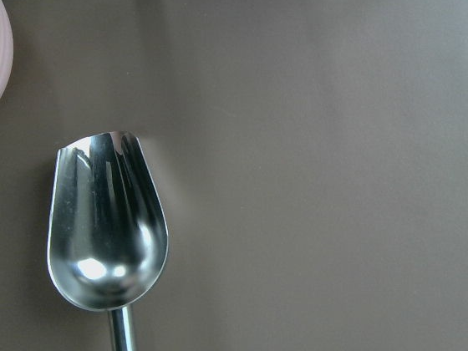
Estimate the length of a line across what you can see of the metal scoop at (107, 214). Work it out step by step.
Real span ≈ 14.8 cm
Edges: (107, 133), (107, 310)
Apparent span = 310 − 133 = 177 px
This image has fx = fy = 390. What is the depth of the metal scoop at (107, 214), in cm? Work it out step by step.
Depth = focal length × real span / apparent span = 390 × 14.8 / 177 = 32.6 cm
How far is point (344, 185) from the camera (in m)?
0.362
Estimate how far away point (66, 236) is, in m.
0.322
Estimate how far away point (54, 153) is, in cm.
35.6
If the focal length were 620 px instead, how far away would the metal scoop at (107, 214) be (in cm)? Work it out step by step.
Depth = focal length × real span / apparent span = 620 × 14.8 / 177 = 51.8 cm
